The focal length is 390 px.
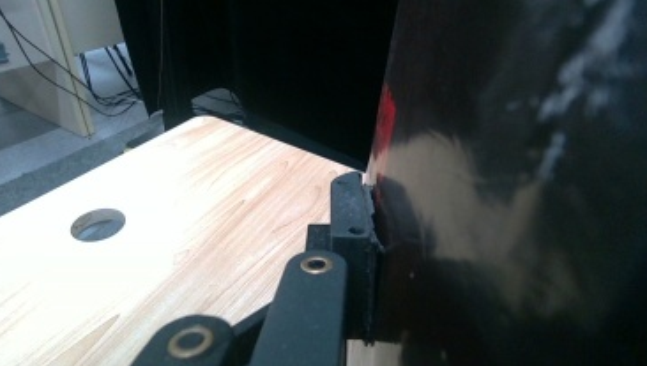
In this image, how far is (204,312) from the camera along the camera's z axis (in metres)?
0.331

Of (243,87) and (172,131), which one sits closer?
(172,131)

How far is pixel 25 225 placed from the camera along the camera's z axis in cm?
38.9

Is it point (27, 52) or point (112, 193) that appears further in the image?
point (27, 52)

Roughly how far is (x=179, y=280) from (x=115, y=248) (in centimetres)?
7.8

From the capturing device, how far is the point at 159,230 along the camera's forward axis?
40.0 centimetres

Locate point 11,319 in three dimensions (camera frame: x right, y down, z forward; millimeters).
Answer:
(-248, 108, 310)

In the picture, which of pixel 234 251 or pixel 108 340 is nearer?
pixel 108 340

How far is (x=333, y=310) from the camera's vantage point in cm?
6.2

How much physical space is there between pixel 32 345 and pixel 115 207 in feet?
0.520

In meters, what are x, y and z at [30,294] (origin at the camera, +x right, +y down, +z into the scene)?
(-0.246, 0.094, 0.328)

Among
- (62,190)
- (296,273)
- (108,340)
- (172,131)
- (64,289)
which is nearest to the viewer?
(296,273)

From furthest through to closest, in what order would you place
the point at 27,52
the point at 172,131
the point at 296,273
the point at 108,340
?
1. the point at 27,52
2. the point at 172,131
3. the point at 108,340
4. the point at 296,273

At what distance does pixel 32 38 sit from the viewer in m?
1.287

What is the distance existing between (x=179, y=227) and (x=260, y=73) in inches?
46.37

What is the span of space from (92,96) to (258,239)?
1588 millimetres

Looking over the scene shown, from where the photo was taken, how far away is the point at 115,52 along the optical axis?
1755 millimetres

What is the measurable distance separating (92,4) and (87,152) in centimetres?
54.7

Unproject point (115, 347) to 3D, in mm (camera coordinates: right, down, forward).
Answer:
(-160, 127, 300)

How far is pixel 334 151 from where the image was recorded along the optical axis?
1443 mm

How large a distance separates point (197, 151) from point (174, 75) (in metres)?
1.026

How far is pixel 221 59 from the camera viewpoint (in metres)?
1.582

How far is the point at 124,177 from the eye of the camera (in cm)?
46.3
